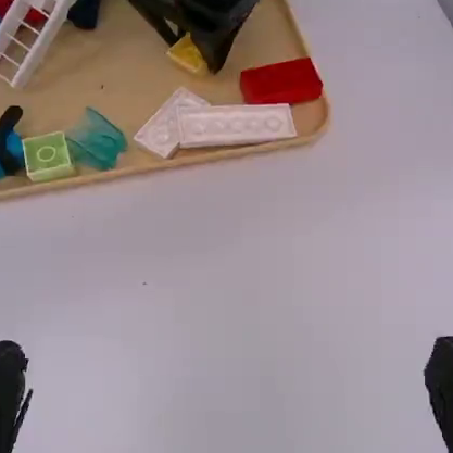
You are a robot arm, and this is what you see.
the red block located at (281,79) maximum length = 68 mm.
the lime block located at (49,156) aperture needed = 33 mm.
the tray z-depth = 343 mm.
depth to the white ladder = 367 mm.
